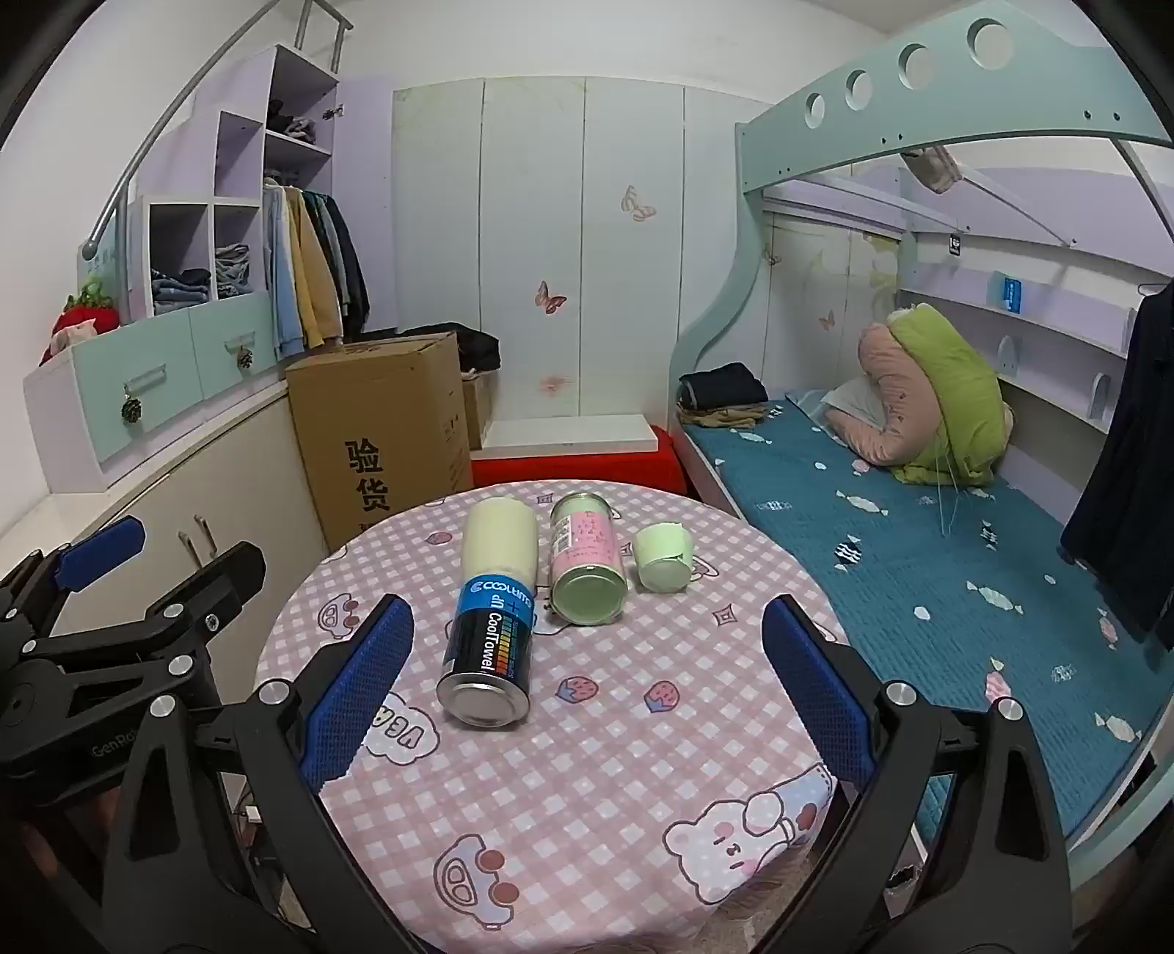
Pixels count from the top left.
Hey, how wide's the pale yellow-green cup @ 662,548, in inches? 2.1in
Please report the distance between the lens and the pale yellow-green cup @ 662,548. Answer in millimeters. 411mm
